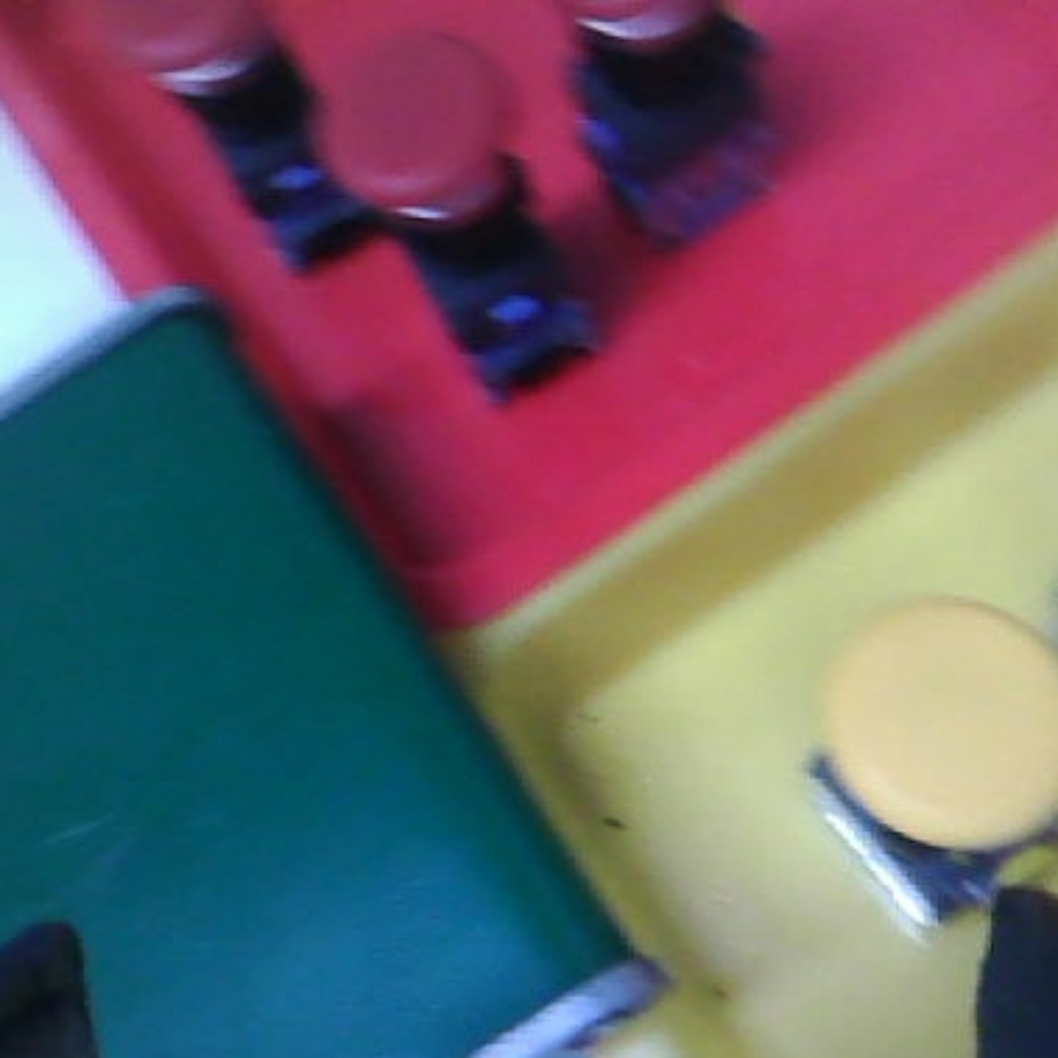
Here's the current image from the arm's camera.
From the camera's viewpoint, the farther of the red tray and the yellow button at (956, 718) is the red tray.
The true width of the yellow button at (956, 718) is 4.1 cm.
